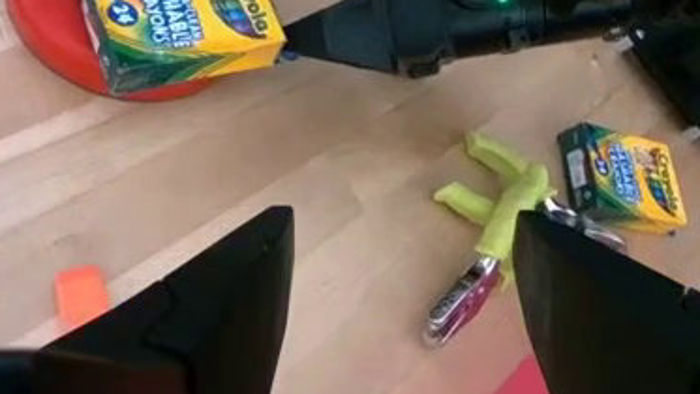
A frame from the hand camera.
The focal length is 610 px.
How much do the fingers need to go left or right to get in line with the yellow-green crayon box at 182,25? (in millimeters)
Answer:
left: 101
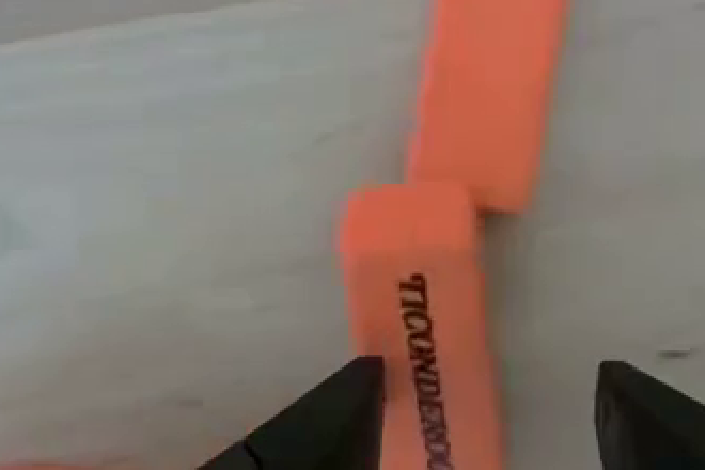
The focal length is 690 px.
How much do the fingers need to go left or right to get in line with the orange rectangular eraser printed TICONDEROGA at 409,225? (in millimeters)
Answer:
left: 12
